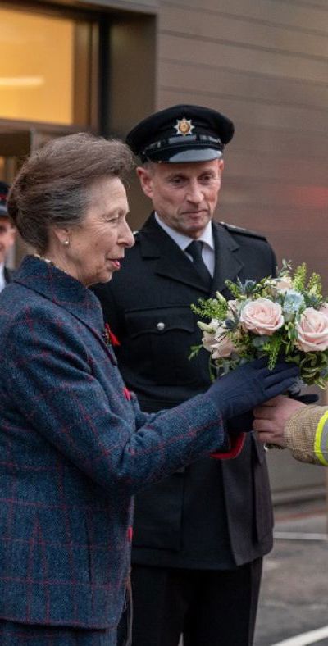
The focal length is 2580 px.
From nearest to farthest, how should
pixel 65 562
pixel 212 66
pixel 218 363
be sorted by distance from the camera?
pixel 65 562, pixel 218 363, pixel 212 66

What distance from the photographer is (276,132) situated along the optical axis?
1767 cm

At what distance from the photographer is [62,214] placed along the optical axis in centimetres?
601

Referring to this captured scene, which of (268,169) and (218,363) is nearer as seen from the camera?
(218,363)

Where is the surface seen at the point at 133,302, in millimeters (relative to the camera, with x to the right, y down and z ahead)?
(-96, -62, 8023)

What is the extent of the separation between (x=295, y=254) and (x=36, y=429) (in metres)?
12.3

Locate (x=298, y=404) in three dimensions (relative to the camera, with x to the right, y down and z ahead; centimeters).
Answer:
(38, 23, 737)

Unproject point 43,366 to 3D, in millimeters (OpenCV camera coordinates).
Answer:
(-266, 95, 5719)

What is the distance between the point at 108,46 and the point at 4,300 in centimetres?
1077

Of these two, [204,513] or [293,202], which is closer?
[204,513]

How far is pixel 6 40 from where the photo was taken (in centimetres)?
1595

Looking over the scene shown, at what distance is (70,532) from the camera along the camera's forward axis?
5.85 meters

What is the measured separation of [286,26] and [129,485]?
39.9 feet

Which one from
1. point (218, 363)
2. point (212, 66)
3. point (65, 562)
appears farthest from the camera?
point (212, 66)

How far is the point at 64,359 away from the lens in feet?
19.0

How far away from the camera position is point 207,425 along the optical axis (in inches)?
241

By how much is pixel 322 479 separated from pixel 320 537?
2143mm

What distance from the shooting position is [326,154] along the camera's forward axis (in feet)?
60.3

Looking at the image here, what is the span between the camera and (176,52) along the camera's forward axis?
1630 cm

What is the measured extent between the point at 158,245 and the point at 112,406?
7.42ft

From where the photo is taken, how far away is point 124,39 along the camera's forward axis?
54.0ft

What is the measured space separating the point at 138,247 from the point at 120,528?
2.34 m

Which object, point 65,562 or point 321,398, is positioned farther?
point 321,398
